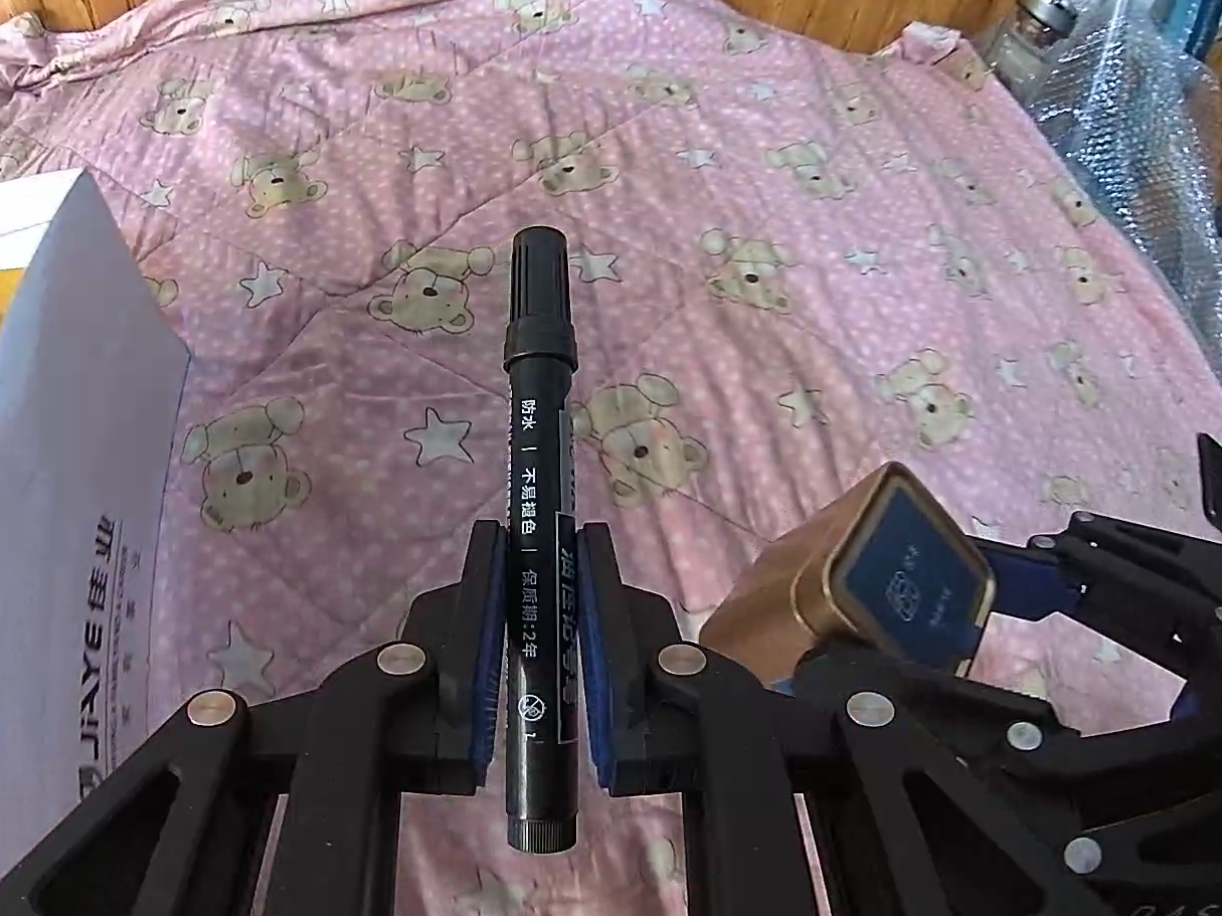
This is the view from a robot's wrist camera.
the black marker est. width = 13 mm
